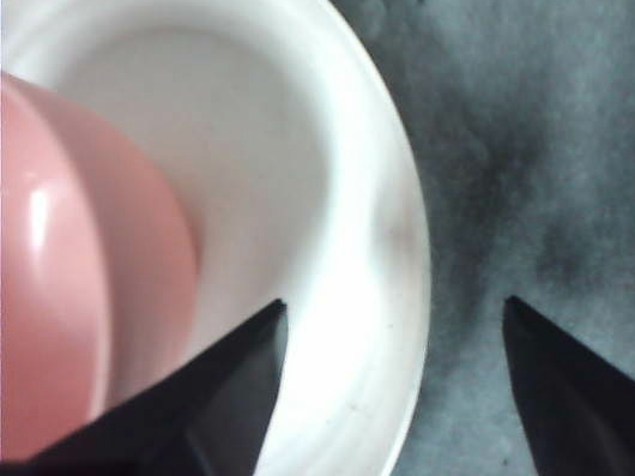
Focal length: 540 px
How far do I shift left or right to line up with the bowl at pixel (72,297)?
left: 4.3 in
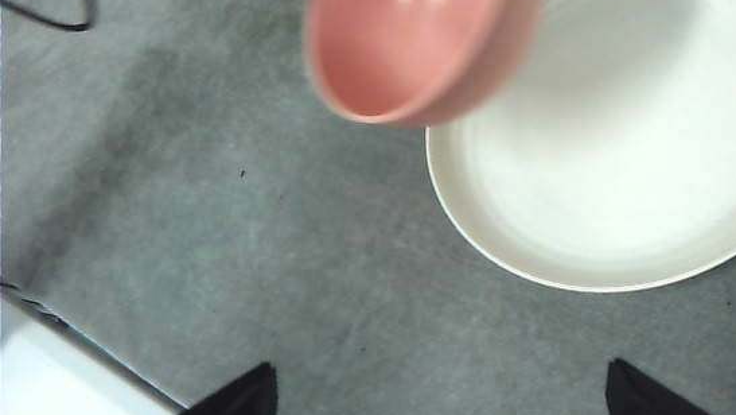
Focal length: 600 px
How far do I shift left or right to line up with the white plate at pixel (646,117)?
right: 4.3 in
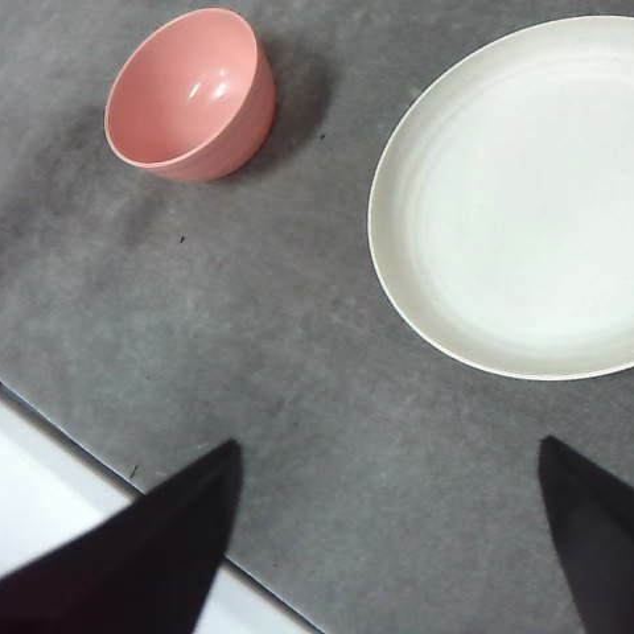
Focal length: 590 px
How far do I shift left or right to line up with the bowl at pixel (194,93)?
left: 5.9 in
